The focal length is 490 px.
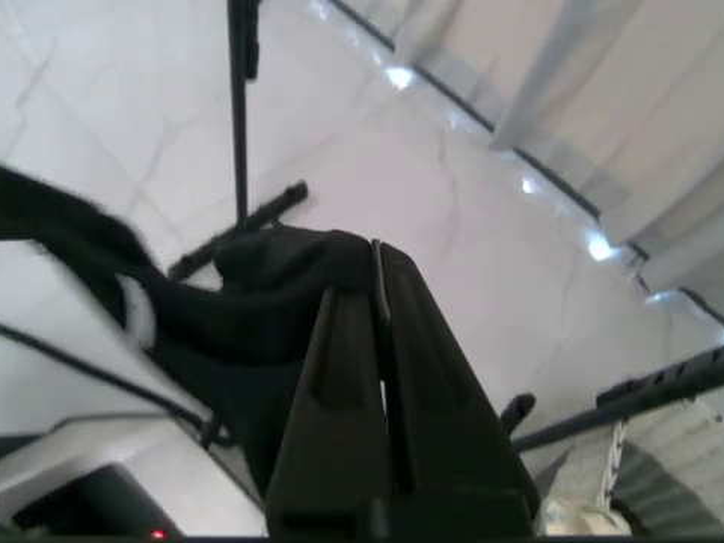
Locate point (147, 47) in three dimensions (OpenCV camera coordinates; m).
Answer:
(-0.625, -0.651, 1.373)

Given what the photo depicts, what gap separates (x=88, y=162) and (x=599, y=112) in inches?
50.04

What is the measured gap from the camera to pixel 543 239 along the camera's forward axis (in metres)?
1.33

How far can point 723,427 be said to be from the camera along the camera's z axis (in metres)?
0.66

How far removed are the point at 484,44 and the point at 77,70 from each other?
112.2cm

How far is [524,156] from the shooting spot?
1435 mm

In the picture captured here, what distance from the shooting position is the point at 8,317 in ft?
3.10

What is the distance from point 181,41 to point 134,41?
0.13 metres

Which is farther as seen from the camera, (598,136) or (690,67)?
(598,136)

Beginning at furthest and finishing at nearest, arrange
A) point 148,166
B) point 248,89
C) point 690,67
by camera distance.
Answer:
point 248,89 > point 148,166 > point 690,67

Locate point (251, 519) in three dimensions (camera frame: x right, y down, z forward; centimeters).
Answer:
(-15.4, 34.5, 66.4)

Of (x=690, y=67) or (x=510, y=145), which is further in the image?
(x=510, y=145)

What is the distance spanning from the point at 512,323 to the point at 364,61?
92.2 cm

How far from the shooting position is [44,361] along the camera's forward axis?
923 millimetres

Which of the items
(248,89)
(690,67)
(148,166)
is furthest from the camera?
(248,89)

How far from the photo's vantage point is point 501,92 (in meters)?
1.40

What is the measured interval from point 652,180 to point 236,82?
1.02 meters

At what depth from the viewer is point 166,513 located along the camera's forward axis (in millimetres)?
648

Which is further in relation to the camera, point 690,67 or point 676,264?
point 676,264

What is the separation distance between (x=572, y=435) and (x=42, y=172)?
4.051 feet

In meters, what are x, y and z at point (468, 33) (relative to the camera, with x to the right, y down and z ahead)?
(0.293, -0.658, 1.371)

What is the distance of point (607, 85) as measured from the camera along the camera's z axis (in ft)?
3.90

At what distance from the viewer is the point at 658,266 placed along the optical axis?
126.3cm
